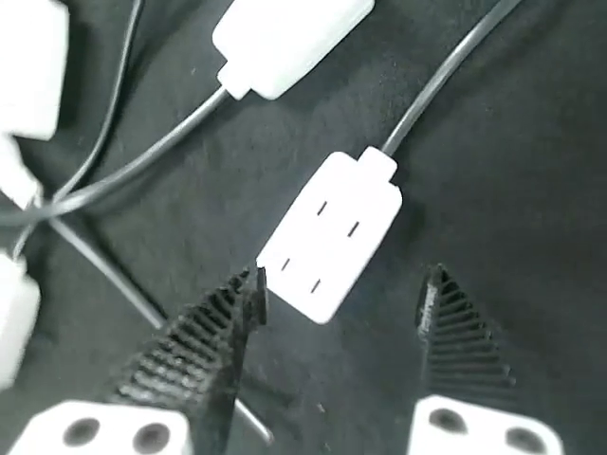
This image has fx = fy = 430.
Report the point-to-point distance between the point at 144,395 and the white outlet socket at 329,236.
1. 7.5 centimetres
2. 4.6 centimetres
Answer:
1.
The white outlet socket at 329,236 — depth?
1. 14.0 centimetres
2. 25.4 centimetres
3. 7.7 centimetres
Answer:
1.
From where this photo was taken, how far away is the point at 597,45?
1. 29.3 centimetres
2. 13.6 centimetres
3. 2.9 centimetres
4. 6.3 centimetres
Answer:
2.
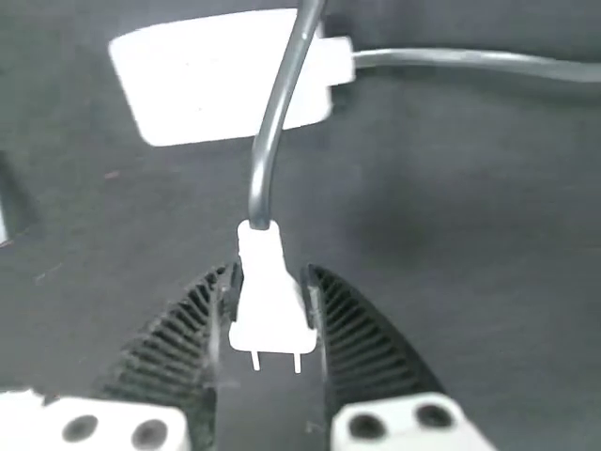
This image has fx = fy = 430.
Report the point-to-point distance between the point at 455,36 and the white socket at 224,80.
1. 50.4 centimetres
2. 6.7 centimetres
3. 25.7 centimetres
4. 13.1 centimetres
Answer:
2.
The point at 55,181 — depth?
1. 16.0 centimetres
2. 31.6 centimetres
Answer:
1.
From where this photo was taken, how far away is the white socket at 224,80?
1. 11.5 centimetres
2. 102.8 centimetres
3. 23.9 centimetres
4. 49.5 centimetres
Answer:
1.
